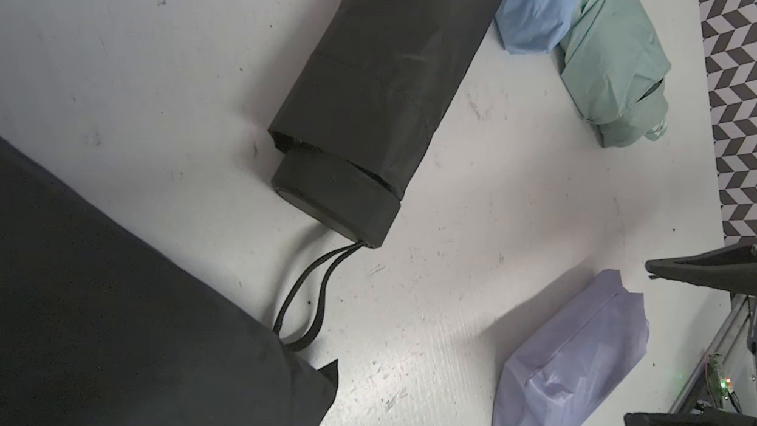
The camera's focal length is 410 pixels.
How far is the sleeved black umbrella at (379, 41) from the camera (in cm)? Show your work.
Physical size ~ 6.7 cm
Edge pixels: (333, 18), (460, 82)
Apparent size = sqrt((460 - 333)**2 + (82 - 18)**2) = 142 px
Distance from the camera = focal length * physical size / apparent size = 410 * 6.7 / 142 = 19.3 cm
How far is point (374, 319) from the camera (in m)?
0.21
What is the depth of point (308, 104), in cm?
16.6
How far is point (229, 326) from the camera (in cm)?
14.5
